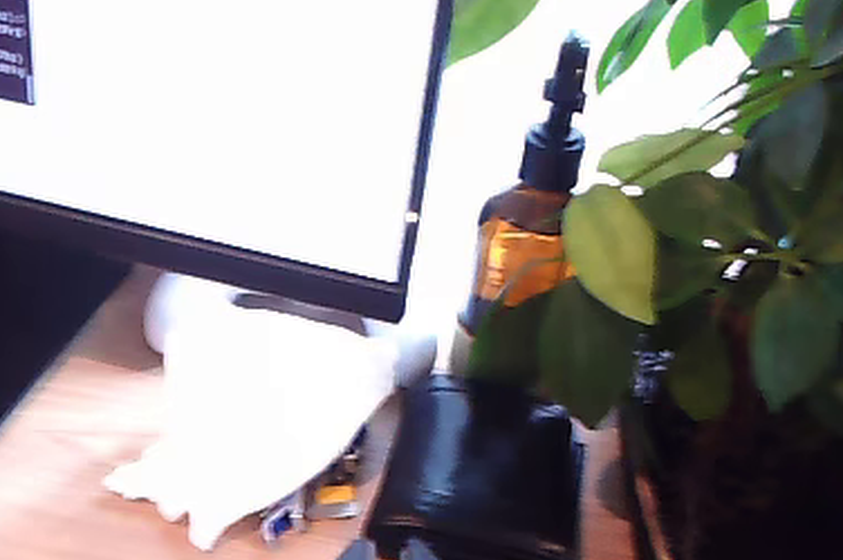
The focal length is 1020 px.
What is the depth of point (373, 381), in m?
0.478
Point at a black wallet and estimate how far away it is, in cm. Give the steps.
Position in the image: (483, 469)
Opposite edges: (390, 457), (576, 506)
Apparent span = sqrt((576 - 390)^2 + (506 - 457)^2) = 192 px
True span: about 8.8 cm
Distance = focal length * true span / apparent span = 1020 * 8.8 / 192 = 46.8 cm
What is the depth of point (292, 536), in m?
0.465
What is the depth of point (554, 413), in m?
0.510
